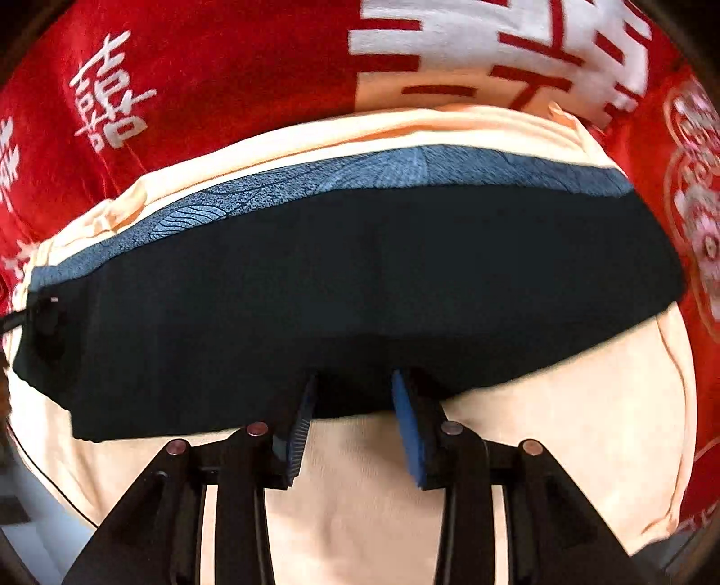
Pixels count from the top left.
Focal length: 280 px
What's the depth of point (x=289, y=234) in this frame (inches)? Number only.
6.3
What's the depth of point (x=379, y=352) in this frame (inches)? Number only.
5.4
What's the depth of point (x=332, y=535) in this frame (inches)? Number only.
4.4
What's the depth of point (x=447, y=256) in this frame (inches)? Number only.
5.8
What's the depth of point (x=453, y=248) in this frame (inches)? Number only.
5.9
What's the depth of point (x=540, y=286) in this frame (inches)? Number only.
5.4
